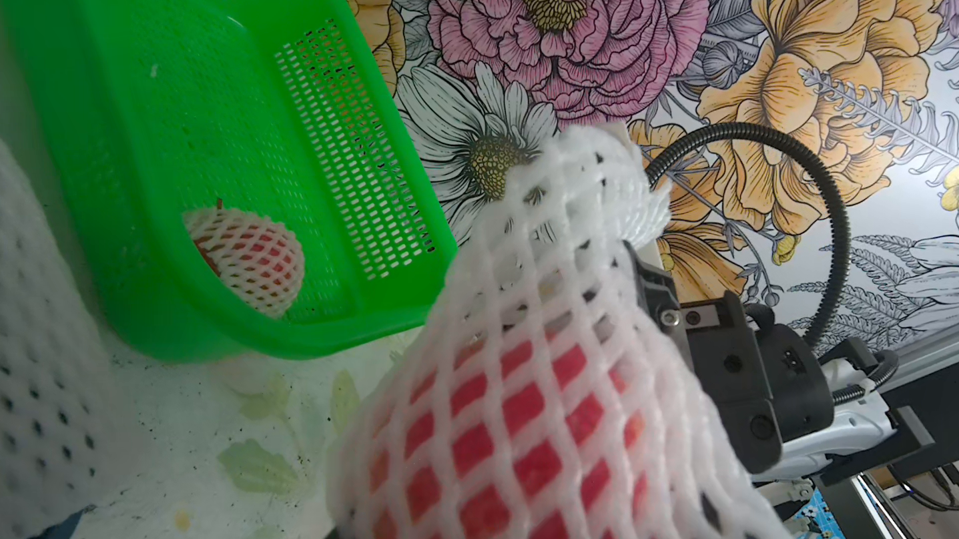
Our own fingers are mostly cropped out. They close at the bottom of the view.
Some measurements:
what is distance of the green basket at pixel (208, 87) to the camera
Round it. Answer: 36 cm
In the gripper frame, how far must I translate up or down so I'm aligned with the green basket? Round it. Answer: 4 cm up
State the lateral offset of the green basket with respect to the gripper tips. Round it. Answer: 27 cm left
